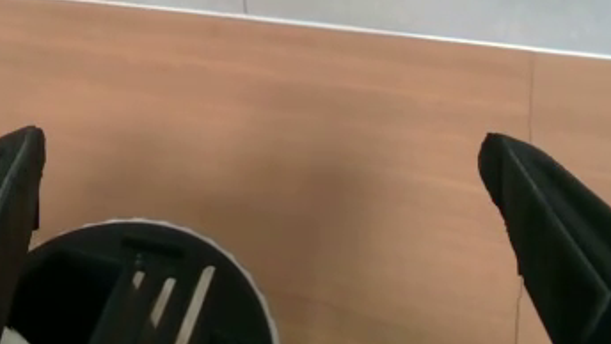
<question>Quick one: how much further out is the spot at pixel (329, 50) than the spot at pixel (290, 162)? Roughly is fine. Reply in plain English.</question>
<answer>About 10 cm.</answer>
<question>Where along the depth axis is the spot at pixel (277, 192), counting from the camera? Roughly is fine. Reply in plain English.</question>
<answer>About 53 cm from the camera.</answer>
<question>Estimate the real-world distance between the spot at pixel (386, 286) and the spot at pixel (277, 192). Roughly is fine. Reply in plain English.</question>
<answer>Looks like 13 cm.</answer>
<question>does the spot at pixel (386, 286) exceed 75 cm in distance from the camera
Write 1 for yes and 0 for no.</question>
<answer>0</answer>
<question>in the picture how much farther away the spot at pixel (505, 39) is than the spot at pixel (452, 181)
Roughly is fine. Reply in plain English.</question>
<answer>Roughly 11 cm.</answer>
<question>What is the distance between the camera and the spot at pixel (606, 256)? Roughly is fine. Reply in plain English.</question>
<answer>Close to 9 cm.</answer>
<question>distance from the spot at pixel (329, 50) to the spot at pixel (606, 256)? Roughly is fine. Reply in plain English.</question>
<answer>About 58 cm.</answer>
